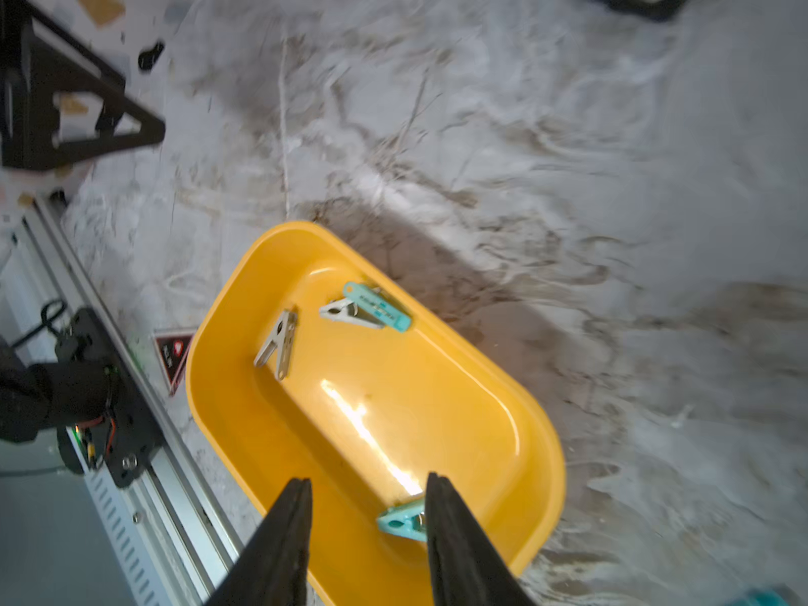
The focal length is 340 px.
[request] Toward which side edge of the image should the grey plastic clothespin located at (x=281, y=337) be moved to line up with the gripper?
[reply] right
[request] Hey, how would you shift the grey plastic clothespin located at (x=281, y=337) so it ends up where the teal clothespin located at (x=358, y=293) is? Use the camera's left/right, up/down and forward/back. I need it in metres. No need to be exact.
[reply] right 0.07, up 0.04 and back 0.02
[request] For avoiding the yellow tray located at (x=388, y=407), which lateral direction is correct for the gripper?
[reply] left
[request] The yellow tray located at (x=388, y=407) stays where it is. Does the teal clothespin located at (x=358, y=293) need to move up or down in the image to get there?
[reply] down
